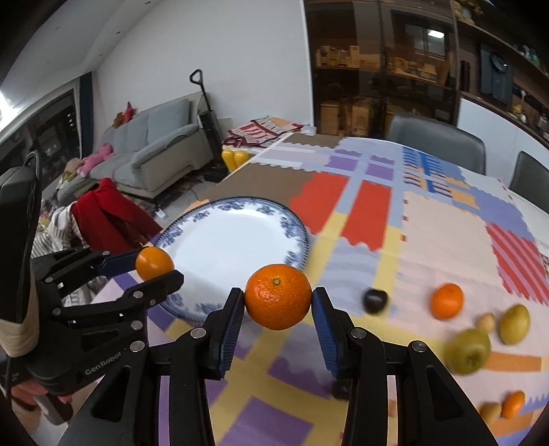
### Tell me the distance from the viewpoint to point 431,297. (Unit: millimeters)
189 mm

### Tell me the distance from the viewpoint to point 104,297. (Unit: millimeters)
219 mm

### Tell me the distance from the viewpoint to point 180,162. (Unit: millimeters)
1742 mm

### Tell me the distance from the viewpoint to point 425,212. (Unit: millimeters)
295 mm

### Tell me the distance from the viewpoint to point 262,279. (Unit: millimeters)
112 mm

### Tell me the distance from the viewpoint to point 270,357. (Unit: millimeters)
173 mm

